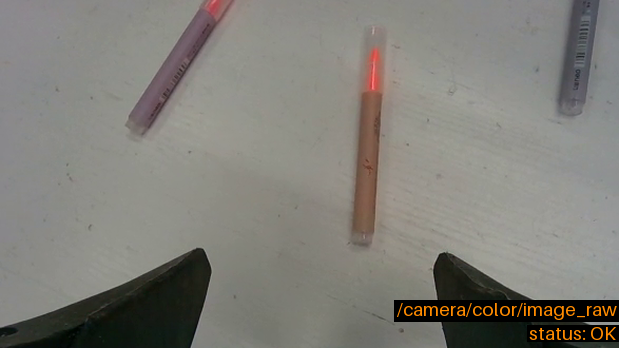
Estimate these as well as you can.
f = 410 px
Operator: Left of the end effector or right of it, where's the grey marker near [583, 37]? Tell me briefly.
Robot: Right, I think.
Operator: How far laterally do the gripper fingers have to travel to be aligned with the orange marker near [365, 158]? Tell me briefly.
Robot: Roughly 0.020 m right for the orange marker near [365, 158].
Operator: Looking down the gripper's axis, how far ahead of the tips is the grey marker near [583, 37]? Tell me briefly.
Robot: The grey marker near [583, 37]: 0.127 m.
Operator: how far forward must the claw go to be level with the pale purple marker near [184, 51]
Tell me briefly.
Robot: 0.141 m ahead.
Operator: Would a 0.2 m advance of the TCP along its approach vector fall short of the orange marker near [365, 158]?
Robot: No.
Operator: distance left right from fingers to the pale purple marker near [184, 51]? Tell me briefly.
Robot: Something like 0.083 m left.
